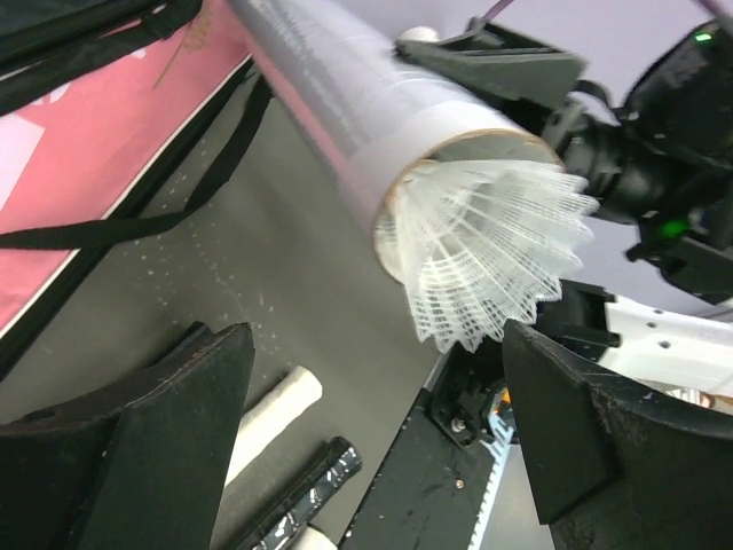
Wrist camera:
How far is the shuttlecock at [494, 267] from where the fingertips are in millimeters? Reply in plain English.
Right now, the shuttlecock at [494, 267] is 44 millimeters from the gripper tips.
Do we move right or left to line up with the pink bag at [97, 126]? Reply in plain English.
The pink bag at [97, 126] is positioned to the gripper's left.
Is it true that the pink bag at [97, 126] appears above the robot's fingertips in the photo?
Yes.
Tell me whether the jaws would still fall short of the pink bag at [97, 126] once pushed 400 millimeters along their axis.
No.
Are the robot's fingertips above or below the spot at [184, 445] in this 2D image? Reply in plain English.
The robot's fingertips appear above the spot at [184, 445] in the 2D image.
